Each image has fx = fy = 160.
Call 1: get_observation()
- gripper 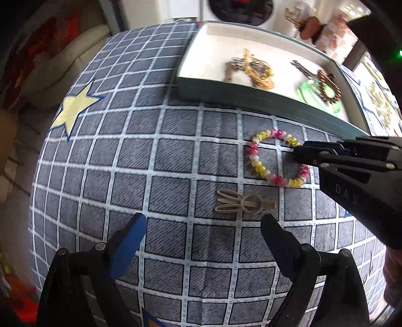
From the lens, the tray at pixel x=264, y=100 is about 6.4 inches away.
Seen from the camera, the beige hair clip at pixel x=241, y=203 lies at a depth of 5.4 inches.
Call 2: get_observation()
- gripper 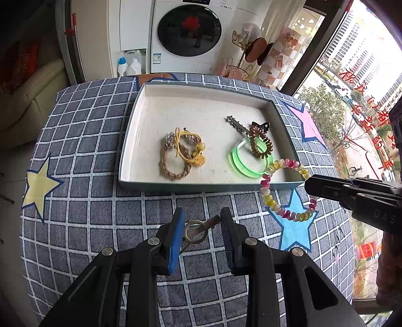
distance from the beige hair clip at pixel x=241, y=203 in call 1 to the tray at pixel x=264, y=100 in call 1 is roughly 4.9 inches
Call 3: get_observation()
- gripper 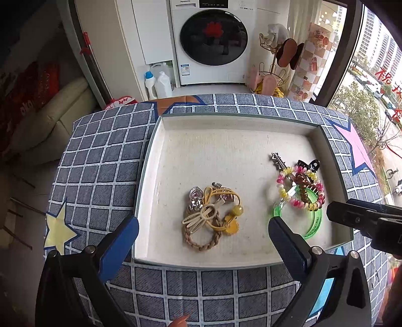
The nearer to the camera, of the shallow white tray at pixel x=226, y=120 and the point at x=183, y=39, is the shallow white tray at pixel x=226, y=120.
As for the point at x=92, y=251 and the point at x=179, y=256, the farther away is the point at x=179, y=256.
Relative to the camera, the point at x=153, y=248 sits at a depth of 6.7 inches.
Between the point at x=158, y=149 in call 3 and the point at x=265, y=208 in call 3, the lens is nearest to the point at x=265, y=208 in call 3.
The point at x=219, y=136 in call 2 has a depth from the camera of 10.5 inches.
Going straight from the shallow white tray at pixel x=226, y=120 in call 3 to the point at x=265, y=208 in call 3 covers 5.7 inches.
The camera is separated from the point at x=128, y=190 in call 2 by 7.9 inches.
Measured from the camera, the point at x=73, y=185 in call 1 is 5.6 inches away.
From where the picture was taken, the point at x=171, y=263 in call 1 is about 4.8 inches away.
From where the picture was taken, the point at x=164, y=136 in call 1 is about 6.2 inches away.
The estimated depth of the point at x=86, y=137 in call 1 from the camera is 6.3 inches.
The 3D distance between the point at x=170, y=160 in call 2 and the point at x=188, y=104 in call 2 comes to 5.3 inches.
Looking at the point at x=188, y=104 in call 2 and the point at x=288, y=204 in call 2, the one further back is the point at x=188, y=104 in call 2.
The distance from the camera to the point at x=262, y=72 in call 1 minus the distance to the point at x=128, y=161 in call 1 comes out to 1.4 inches.
